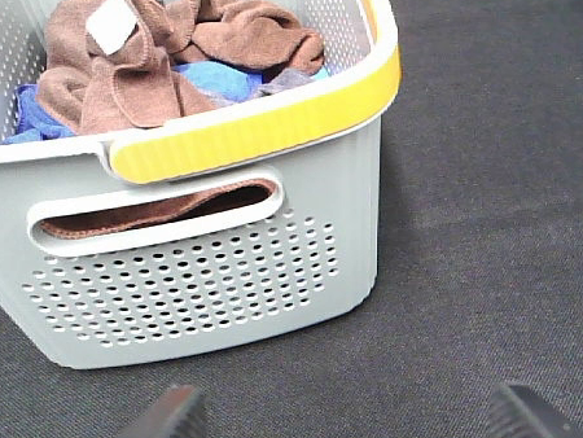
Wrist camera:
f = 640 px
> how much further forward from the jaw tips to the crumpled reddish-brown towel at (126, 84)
Approximately 342 millimetres.
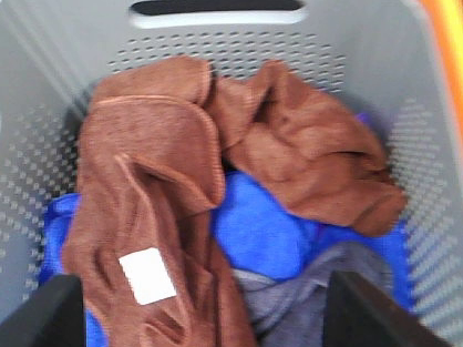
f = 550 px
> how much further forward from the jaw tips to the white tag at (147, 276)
Approximately 143 millimetres.
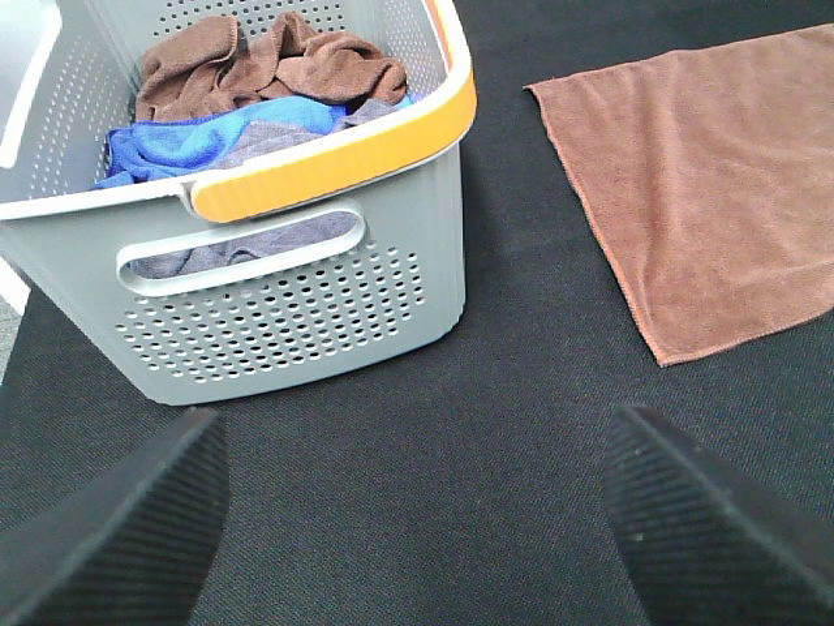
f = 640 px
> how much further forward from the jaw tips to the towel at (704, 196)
Approximately 375 millimetres.
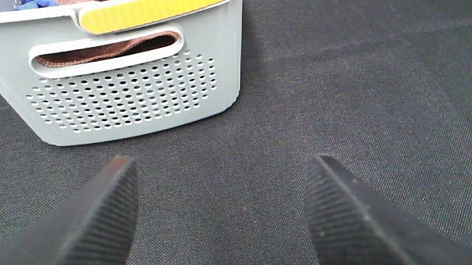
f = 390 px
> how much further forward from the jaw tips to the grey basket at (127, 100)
Approximately 234 millimetres.
